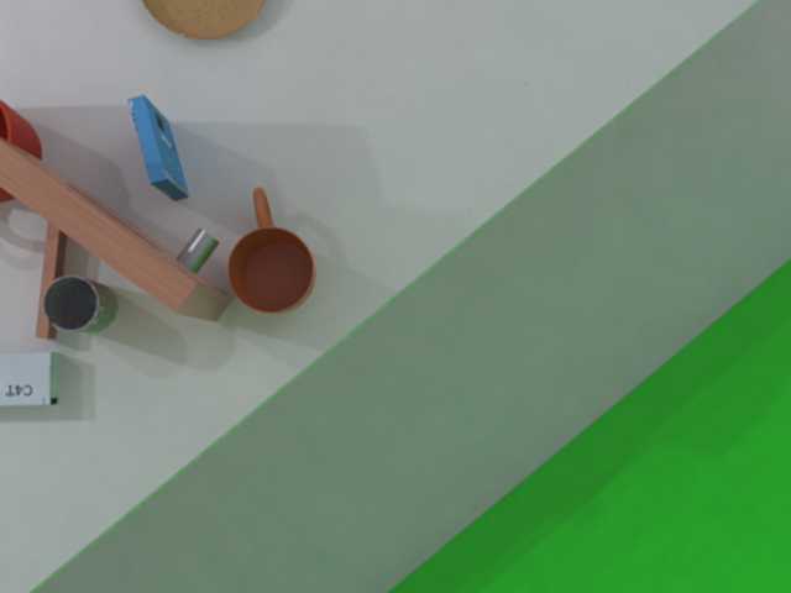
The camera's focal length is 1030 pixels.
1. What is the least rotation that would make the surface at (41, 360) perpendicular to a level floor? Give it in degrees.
89°.
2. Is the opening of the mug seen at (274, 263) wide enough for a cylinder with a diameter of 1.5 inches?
Yes.
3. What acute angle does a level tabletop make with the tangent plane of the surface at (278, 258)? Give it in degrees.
0°.
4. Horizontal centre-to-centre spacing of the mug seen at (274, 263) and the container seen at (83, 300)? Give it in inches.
7.1 inches.
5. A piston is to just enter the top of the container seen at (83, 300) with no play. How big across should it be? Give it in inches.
1.9 inches.
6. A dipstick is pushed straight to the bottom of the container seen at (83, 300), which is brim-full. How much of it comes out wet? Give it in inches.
2.6 inches.
